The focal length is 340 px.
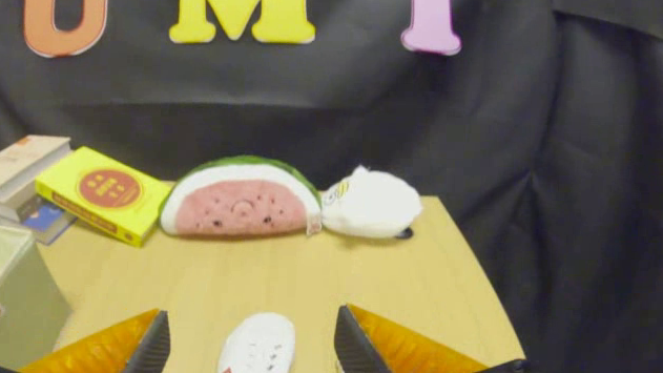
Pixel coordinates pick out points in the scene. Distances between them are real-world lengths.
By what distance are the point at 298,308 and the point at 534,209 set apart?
763mm

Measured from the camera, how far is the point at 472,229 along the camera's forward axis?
101.4 centimetres

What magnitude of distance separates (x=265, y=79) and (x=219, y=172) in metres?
0.324

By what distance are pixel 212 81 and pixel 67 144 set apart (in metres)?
0.403

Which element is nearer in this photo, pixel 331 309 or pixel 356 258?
pixel 331 309

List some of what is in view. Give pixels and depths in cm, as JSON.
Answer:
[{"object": "wooden table", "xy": [266, 283], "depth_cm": 50.2}, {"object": "watermelon-slice plush", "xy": [241, 199], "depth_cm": 57.4}, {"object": "yellow book", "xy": [104, 194], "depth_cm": 53.5}, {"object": "white plush", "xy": [371, 203], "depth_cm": 61.4}]

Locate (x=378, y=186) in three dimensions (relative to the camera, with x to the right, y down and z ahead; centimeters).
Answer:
(8.9, 0.0, 62.8)

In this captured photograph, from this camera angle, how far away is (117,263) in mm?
488

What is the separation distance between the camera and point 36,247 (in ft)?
0.975

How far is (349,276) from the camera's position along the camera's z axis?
53.2 centimetres

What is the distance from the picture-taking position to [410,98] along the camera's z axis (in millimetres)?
812

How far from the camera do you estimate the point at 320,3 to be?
2.226 ft

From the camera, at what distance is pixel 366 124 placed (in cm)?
83.1

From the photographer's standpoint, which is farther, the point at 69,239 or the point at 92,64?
the point at 92,64

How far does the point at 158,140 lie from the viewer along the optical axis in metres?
0.768

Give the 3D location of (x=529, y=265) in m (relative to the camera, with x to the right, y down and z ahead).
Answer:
(0.591, 0.259, 0.834)

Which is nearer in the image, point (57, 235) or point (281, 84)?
point (57, 235)

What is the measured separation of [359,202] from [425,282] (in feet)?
0.665
